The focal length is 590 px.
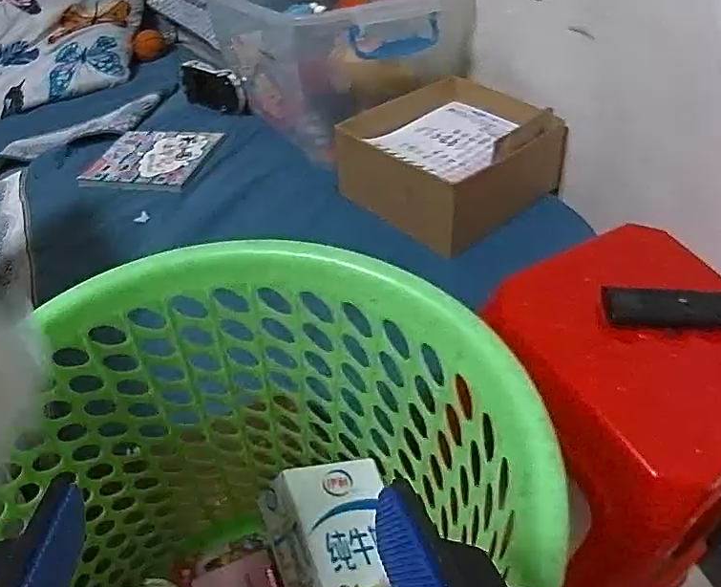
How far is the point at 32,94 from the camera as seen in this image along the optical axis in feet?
4.010

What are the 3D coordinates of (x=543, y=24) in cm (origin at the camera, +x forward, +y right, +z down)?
(73.1, 26.9, -36.8)

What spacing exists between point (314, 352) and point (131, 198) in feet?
2.102

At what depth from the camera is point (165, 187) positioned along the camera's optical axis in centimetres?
85.5

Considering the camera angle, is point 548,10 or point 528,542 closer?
point 528,542

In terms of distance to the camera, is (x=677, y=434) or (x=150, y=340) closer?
(x=150, y=340)

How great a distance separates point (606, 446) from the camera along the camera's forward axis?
0.428m

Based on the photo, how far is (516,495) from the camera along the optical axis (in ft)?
0.696

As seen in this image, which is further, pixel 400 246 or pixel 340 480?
pixel 400 246

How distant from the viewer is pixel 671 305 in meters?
0.498

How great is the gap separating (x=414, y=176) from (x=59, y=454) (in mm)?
517

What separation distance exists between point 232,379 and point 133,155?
740mm

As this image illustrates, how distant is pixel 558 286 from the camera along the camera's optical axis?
0.539m

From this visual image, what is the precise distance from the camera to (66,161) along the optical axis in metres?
0.963

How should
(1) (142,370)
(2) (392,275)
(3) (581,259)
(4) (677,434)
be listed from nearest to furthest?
(2) (392,275) → (1) (142,370) → (4) (677,434) → (3) (581,259)

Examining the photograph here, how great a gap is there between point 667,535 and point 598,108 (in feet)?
1.743

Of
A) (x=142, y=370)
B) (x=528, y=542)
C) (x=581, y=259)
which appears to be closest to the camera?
(x=528, y=542)

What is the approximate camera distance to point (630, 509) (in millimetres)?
415

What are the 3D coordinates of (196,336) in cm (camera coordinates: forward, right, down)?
(31.4, -9.0, 2.3)

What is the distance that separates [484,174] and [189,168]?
1.545 feet

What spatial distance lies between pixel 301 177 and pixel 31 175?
511 mm

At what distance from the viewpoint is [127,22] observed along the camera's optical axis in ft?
4.461

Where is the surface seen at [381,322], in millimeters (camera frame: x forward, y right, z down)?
(288, 10, 14)
